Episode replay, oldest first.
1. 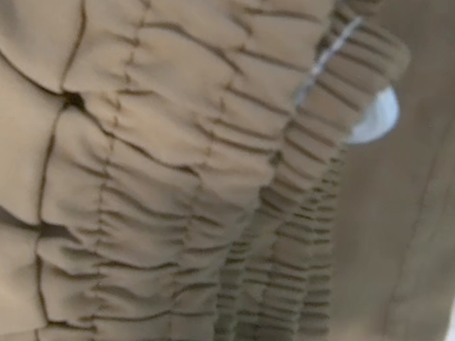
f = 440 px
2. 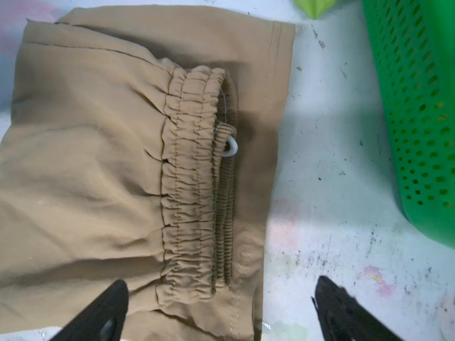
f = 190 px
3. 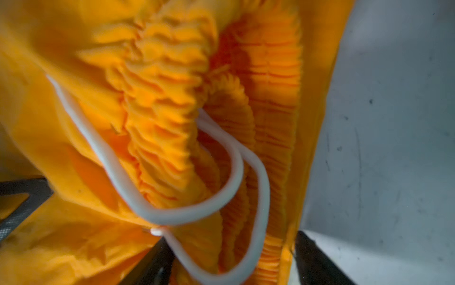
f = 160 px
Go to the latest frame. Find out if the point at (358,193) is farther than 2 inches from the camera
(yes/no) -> Yes
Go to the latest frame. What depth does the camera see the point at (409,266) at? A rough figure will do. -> Close to 4 inches.
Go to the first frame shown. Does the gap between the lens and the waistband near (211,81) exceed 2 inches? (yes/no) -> Yes
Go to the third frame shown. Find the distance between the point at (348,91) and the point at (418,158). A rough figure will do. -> 2 inches or so.
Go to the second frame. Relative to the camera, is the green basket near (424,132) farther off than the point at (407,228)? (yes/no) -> No
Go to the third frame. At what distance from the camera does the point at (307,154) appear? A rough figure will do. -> Depth: 4 inches.
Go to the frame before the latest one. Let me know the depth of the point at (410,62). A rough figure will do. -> The depth is 6 inches.
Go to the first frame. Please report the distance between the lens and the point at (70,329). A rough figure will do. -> It's about 4 inches away.
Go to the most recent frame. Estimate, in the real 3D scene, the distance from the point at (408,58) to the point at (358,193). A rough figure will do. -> Around 3 inches, point to point.
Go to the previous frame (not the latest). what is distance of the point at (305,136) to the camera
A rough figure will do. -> Around 8 inches.
